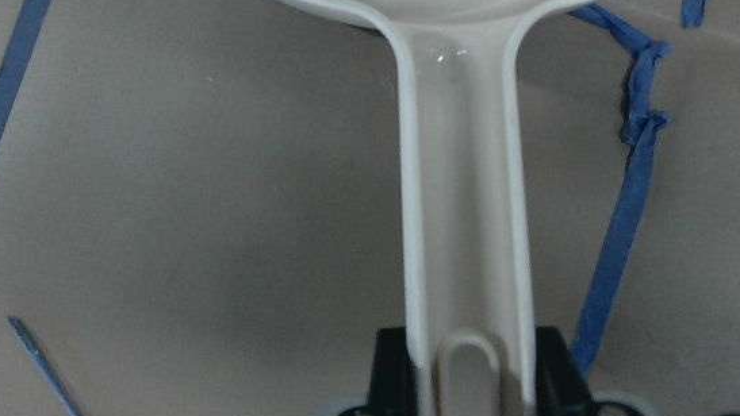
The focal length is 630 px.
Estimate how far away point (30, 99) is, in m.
0.240
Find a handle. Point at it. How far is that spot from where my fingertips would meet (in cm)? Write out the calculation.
Where the fingertips would meet: pixel (467, 371), depth ~ 16.0 cm
Handle: pixel (471, 330), depth ~ 14.7 cm
Forward = object depth - fingertip depth = 14.7 - 16.0 = -1.3 cm
Right of the fingertips ~ 0.0 cm
Down from the fingertips ~ -1.5 cm
Straight-line distance = sqrt(forward**2 + right**2 + down**2) = sqrt((-1.3)**2 + 0.0**2 + (-1.5)**2) = 2.0 cm
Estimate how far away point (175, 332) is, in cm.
23.3
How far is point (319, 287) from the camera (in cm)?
23.3
